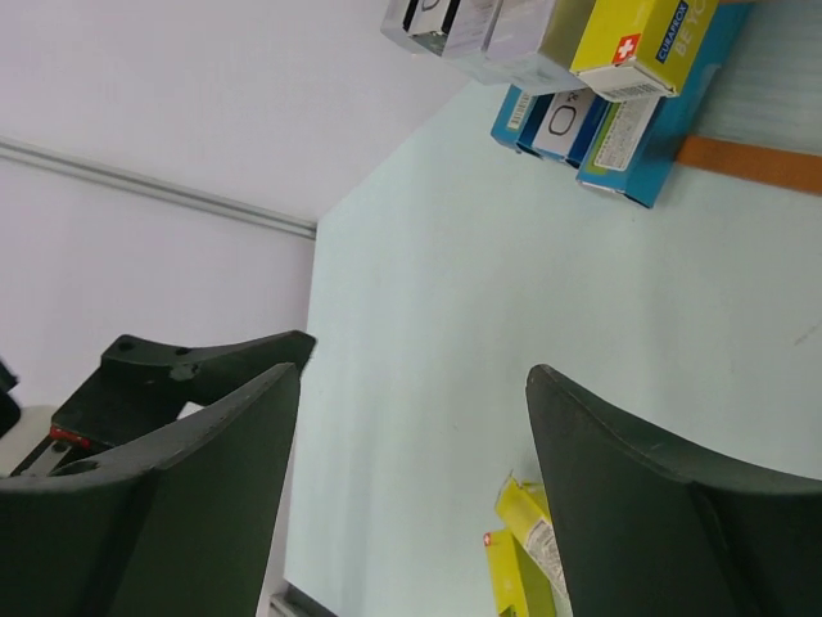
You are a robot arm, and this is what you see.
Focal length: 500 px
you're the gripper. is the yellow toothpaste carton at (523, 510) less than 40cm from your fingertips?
Yes
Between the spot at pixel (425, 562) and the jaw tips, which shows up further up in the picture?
The jaw tips
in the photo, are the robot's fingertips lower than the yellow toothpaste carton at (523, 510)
No
